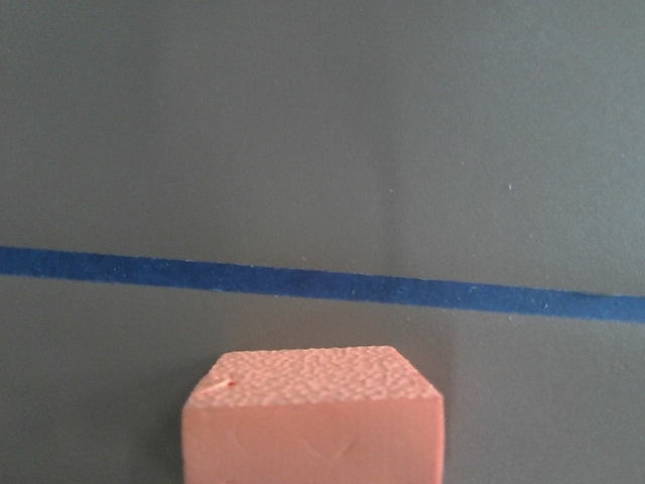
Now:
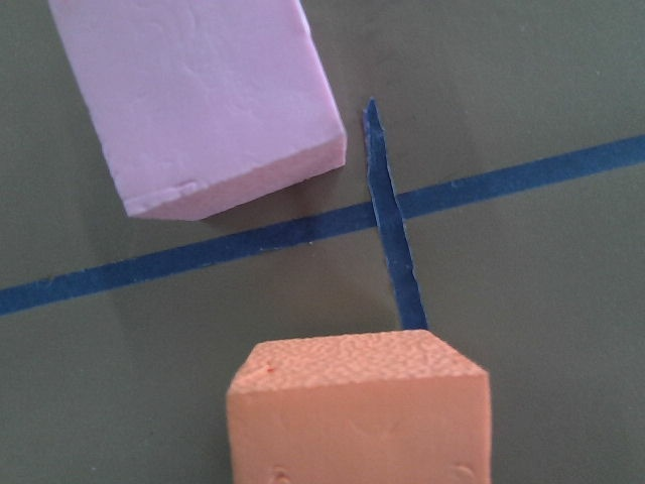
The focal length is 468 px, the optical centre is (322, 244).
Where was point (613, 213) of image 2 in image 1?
out of view
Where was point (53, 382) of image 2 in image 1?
out of view
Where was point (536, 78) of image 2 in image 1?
out of view
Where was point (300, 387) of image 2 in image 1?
moved
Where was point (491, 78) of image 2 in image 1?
out of view
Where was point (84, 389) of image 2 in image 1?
out of view
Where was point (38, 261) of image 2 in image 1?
out of view
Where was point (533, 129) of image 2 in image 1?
out of view
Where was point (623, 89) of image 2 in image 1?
[6, 193]
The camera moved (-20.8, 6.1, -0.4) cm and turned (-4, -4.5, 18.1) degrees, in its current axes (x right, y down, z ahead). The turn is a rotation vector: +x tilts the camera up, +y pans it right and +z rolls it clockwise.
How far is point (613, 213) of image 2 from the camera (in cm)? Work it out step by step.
In image 1: out of view, so can't triangulate
Depth by eye ≈ 17.3 cm
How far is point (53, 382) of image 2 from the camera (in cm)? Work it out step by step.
In image 1: out of view, so can't triangulate
Depth by eye ≈ 18.1 cm
